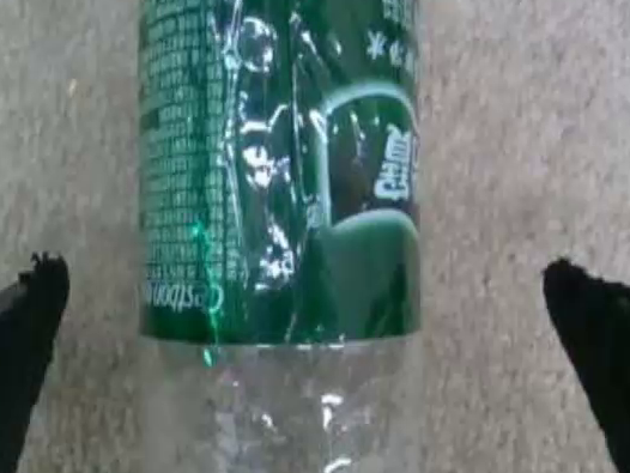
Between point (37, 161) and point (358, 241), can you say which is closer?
point (358, 241)

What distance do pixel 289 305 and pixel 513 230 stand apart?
4.03 inches

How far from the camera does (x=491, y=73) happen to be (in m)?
0.189

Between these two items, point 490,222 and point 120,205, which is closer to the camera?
point 120,205

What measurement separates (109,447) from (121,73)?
7.2cm

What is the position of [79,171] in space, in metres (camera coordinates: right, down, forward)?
(-0.060, -0.012, 0.143)

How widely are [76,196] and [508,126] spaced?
0.130 metres

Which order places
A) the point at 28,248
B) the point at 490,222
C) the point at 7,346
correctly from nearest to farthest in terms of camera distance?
the point at 7,346, the point at 28,248, the point at 490,222

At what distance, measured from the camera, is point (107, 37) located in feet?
0.492

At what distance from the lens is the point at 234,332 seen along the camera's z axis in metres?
0.106

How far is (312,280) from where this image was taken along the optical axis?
4.23 inches

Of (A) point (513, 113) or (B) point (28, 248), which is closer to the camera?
(B) point (28, 248)

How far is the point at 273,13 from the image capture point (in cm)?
10.5

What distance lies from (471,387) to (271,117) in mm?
99

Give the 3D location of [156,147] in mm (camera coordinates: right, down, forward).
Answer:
(-31, -13, 112)

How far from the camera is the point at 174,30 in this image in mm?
109

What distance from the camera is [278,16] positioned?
0.106 meters

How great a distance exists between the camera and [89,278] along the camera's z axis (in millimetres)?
141

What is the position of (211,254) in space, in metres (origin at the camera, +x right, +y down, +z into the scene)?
(-0.019, 0.003, 0.107)

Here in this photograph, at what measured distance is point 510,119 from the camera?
190 millimetres

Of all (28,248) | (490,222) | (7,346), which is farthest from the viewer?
(490,222)

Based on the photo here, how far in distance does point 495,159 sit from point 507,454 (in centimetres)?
6.7

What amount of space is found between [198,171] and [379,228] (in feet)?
0.115
